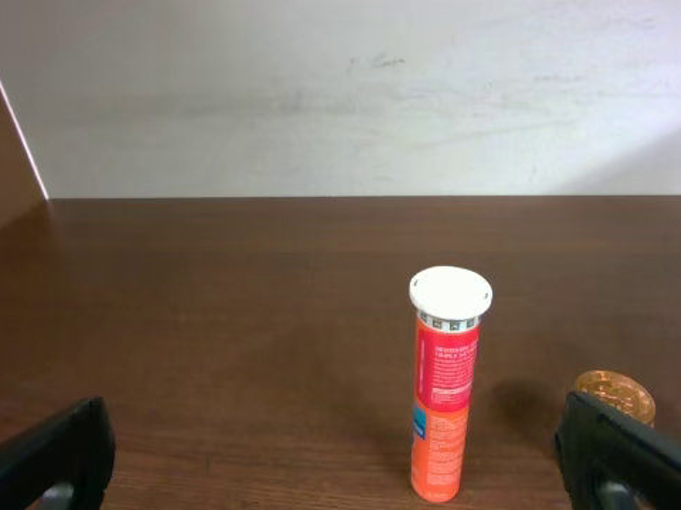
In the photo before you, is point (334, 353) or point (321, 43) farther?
point (321, 43)

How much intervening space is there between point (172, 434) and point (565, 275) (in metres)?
0.368

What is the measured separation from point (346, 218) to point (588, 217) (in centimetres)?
28.5

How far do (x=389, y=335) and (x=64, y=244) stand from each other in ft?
1.431

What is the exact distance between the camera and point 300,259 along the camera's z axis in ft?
1.632

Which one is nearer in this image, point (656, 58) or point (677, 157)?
point (656, 58)

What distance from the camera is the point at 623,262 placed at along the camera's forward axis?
0.450 m

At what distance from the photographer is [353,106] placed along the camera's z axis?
576 millimetres

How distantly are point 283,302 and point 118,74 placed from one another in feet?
1.316

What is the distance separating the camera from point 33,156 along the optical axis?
674mm

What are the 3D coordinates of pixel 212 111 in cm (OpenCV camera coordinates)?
(-16.8, -18.8, 60.2)

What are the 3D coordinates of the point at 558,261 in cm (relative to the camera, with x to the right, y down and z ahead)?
(21.8, 0.6, 46.0)

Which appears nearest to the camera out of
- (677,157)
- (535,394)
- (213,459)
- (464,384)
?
(464,384)

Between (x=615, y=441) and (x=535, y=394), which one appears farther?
(x=535, y=394)

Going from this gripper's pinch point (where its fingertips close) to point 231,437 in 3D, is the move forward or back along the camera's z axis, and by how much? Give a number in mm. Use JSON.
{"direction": "forward", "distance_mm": 206}

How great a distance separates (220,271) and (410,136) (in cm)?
29.0

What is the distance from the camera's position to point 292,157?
0.619m

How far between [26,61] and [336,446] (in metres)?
0.645

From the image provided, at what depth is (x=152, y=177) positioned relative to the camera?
66.3 cm

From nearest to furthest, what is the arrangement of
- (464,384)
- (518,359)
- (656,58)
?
(464,384)
(518,359)
(656,58)

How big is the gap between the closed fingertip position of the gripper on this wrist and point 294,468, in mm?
208

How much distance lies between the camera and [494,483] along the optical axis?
10.25 inches

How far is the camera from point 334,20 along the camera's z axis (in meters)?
0.530

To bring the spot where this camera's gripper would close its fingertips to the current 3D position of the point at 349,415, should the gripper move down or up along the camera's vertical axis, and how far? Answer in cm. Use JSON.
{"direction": "down", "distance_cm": 7.5}

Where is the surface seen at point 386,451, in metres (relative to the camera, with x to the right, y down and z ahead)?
(0.028, 0.122, 0.284)

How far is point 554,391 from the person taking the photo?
0.316 m

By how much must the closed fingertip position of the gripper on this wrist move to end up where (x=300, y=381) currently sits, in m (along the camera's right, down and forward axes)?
(-0.029, 0.060, 0.246)
